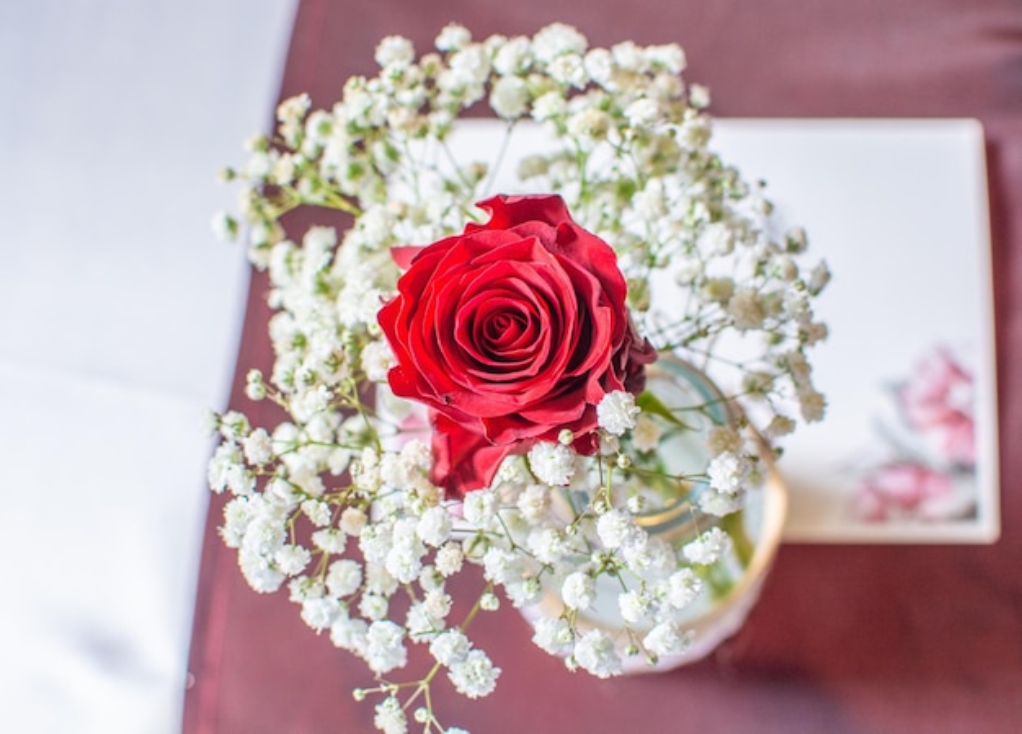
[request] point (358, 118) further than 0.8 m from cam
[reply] no
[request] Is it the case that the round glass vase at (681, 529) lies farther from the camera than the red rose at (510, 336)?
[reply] yes
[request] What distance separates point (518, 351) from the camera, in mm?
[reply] 389 mm
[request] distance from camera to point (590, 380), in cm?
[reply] 38 cm
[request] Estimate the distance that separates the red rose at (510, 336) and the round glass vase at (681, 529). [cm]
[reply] 11 cm
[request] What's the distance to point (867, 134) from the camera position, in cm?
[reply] 59 cm
